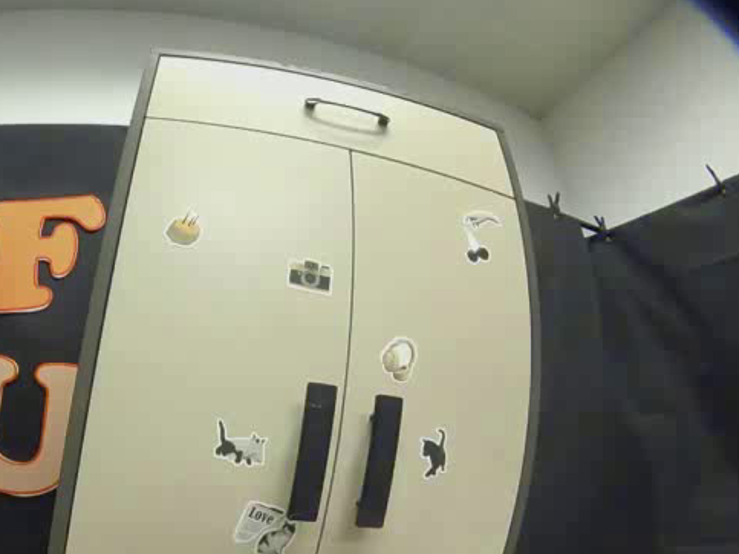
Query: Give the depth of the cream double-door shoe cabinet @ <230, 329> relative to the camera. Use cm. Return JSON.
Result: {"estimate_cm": 46.0}
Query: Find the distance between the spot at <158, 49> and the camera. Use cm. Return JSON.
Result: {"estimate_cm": 58.9}
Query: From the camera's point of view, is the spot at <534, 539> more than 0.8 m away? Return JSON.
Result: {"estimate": true}
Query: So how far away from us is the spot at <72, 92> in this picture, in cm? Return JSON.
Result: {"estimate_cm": 107.9}
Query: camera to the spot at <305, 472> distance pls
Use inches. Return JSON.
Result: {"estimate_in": 15.9}
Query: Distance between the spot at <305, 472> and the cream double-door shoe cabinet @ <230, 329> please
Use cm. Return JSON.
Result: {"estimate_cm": 17.1}
